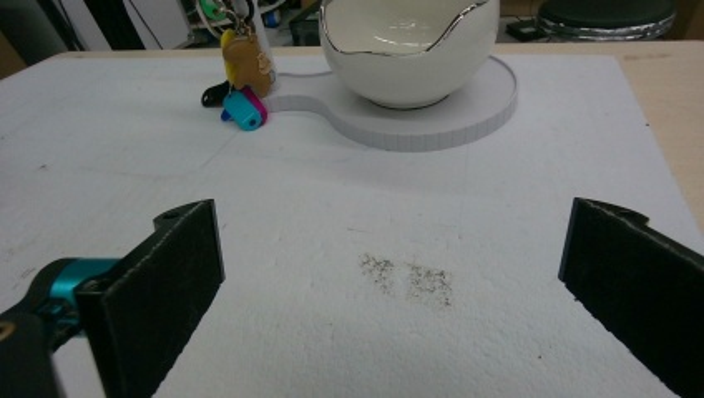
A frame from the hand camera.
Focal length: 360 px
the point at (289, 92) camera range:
344mm
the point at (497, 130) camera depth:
279mm
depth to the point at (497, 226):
209mm
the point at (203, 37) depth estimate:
2515mm
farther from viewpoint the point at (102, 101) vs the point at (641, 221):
the point at (102, 101)
